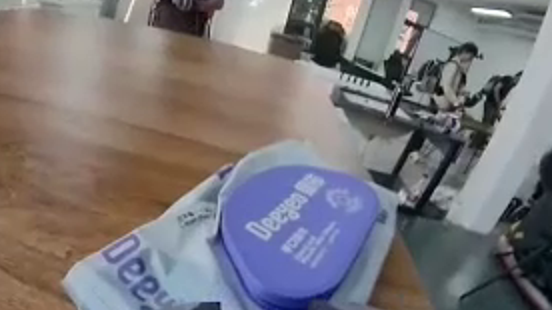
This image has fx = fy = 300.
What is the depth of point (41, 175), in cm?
18.0
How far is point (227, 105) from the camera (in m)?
0.393
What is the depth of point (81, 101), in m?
0.294
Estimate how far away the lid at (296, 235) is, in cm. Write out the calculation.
True span ≈ 8.0 cm
Endpoints: (226, 190), (351, 270)
Span in pixels = √((351 − 226)² + (270 − 190)²) = 148 px
Depth = focal length × true span ÷ span in pixels = 300 × 8.0 ÷ 148 = 16.2 cm
